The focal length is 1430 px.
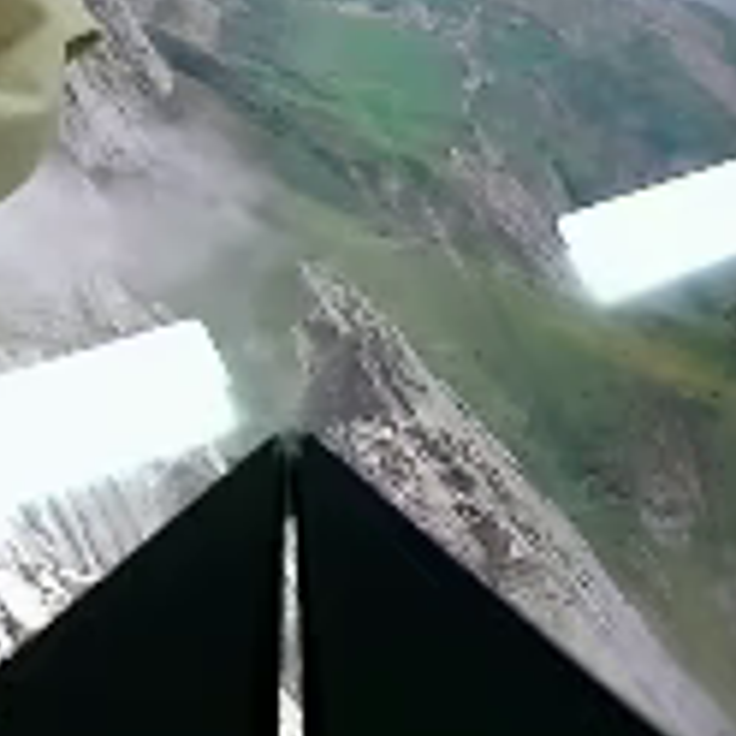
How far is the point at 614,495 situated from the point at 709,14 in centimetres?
33.8

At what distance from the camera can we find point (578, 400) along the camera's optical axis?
2.167 feet

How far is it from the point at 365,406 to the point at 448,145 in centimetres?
16.2

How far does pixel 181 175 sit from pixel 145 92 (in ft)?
0.152

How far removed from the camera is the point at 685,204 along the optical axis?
0.750 metres

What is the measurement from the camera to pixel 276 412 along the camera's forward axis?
23.34 inches

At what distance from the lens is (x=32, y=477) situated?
21.12 inches

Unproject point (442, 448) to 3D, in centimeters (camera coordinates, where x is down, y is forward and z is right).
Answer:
(3.4, 61.8, 3.1)

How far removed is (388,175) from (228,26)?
0.108 metres

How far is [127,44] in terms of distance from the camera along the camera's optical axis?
2.154 feet

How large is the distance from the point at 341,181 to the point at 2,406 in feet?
0.673

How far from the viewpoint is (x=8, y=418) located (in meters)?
0.544

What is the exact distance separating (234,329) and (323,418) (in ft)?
0.176

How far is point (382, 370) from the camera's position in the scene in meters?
0.625

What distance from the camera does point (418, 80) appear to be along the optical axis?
0.720m

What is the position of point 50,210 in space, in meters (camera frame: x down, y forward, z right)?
(-0.067, 0.598, -0.135)

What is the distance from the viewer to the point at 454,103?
0.720 metres

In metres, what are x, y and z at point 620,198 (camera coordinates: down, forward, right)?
(-0.086, 0.734, 0.128)
